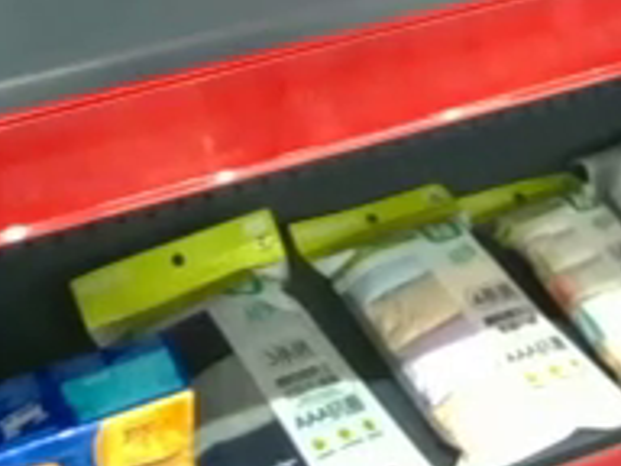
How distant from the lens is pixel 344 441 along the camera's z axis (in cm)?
67.6

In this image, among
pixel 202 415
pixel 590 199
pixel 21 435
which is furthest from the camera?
pixel 590 199

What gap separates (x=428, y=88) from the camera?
36.8cm

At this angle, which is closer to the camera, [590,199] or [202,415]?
[202,415]

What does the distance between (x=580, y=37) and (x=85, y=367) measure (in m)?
0.32

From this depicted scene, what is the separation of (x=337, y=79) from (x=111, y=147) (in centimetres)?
7.8

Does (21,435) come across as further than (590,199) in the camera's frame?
No

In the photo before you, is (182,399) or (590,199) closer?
(182,399)

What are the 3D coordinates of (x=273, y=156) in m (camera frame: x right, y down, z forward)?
(-0.013, -0.025, 0.352)

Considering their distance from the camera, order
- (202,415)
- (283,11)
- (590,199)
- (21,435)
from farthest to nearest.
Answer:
1. (590,199)
2. (202,415)
3. (21,435)
4. (283,11)

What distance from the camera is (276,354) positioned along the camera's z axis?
0.71 m

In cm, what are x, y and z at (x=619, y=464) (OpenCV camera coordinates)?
(19.9, 14.9, 74.4)

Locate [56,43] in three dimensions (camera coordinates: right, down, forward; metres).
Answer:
(-0.080, -0.060, 0.324)

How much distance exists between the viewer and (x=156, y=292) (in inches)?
29.85

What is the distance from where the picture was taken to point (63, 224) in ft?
1.08

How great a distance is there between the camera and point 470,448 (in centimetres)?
70.4

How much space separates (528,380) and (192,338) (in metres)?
0.22

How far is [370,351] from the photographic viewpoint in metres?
0.76

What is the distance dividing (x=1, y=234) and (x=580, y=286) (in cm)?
55.3

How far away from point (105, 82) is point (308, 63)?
0.07m

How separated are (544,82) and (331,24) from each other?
9.1cm

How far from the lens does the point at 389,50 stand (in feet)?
1.16

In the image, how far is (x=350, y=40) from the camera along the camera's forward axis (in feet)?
1.13
